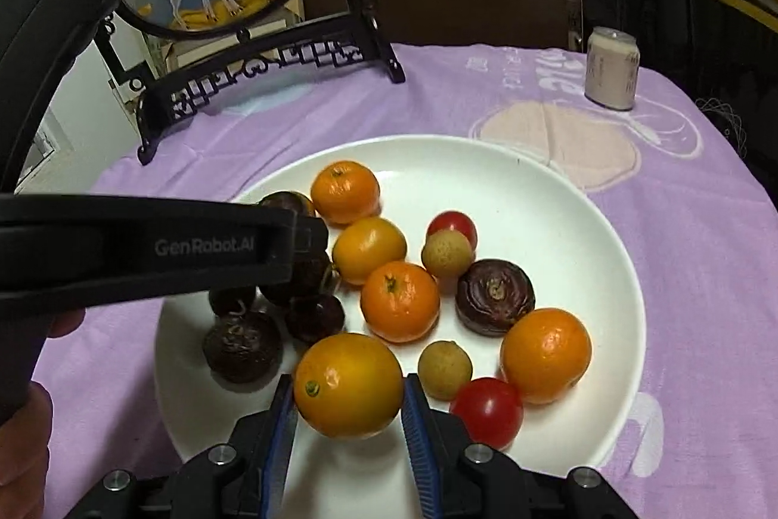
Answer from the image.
[request] distance between the plate @ x=584, y=201 and the yellow-orange fruit @ x=349, y=383?
[reply] 171 millimeters
[request] Depth reading at the yellow-orange fruit?
[reply] 108 millimeters
[request] Can you estimate how wide the yellow-orange fruit actually is?
[reply] 35 millimeters
